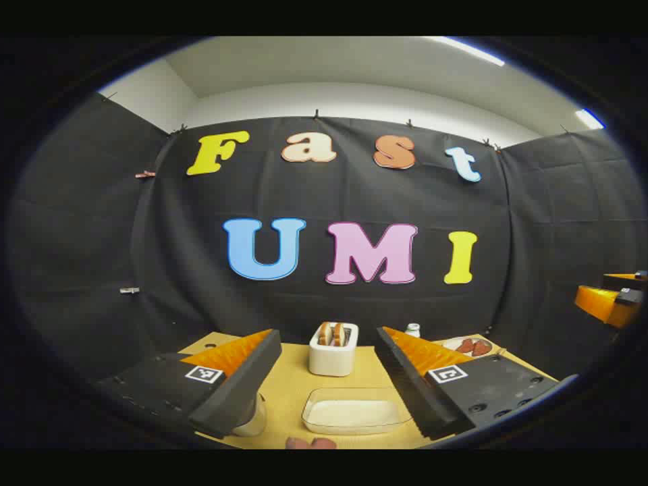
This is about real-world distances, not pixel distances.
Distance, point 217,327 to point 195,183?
29.7 in.
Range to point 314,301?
33.1 in.
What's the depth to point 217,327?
32.6 in.
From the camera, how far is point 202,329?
32.4 in.
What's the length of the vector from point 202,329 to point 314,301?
22.6 in.
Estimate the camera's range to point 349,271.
33.3 in.
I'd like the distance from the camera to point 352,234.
33.5 in.
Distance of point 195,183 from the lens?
33.2 in.
